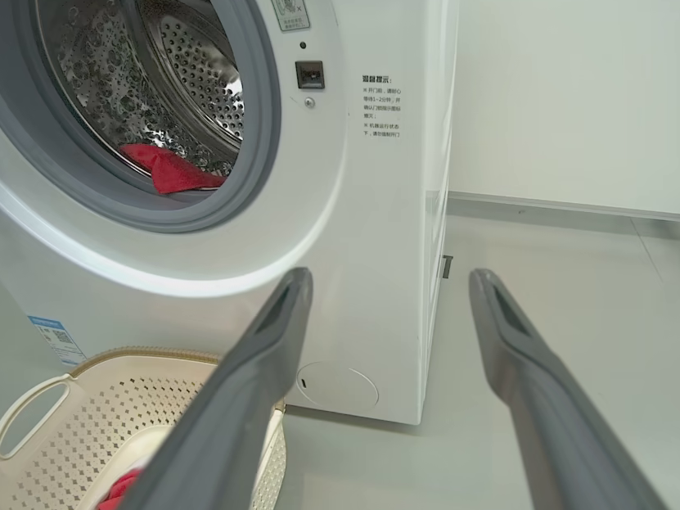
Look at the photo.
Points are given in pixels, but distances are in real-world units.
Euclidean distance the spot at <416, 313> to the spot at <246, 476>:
0.348m
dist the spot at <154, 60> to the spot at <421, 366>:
0.657m
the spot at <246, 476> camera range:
0.066m
